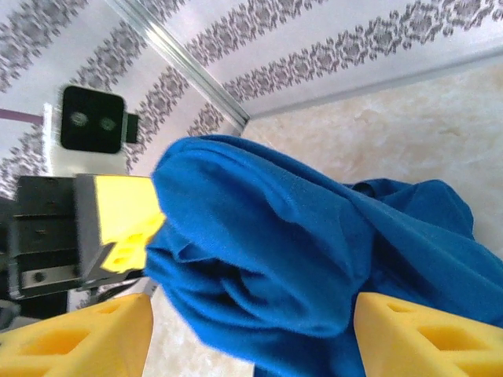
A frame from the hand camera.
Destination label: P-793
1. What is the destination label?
The destination label is P-793.
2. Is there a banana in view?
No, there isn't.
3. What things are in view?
Blue fabric, yellow gripper fingers, a black and yellow device, a patterned wall, a beige surface.
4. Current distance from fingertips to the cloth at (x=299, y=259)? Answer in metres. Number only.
0.040
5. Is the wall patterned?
Yes, it is.
